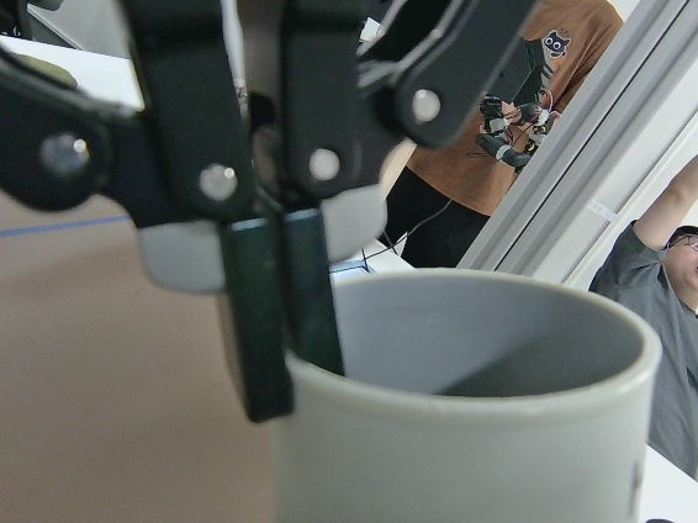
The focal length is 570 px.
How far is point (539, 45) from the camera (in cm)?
109.6
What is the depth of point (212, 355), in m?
0.57
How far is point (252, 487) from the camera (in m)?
0.46
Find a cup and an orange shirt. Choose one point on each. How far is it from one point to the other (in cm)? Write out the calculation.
Cup: pixel (498, 405), depth ≈ 9.4 cm
Orange shirt: pixel (575, 28), depth ≈ 155.0 cm
Gap across the image ≈ 76.9 cm
Depth gap = 155.0 - 9.4 = 145.6 cm
Total distance = sqrt(gap across the image^2 + depth gap^2) = sqrt(76.9^2 + 145.6^2) = 164.7 cm
